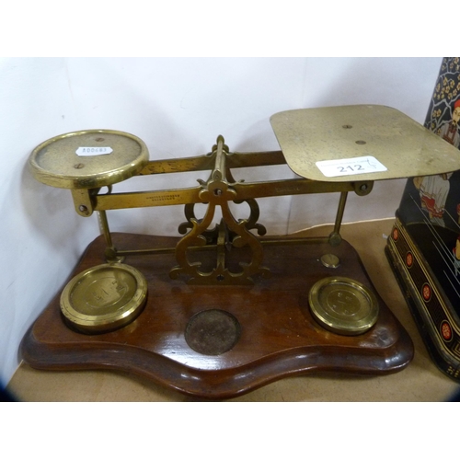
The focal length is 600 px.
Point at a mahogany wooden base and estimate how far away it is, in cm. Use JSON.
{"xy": [253, 310], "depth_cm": 47.3}
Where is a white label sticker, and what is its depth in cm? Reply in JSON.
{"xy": [350, 166], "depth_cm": 41.6}
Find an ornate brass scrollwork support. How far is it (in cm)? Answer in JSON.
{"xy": [221, 232], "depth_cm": 50.7}
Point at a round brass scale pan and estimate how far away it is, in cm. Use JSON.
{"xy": [88, 159], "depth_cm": 44.7}
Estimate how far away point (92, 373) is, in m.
0.448
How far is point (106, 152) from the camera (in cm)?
45.7
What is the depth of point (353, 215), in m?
0.619
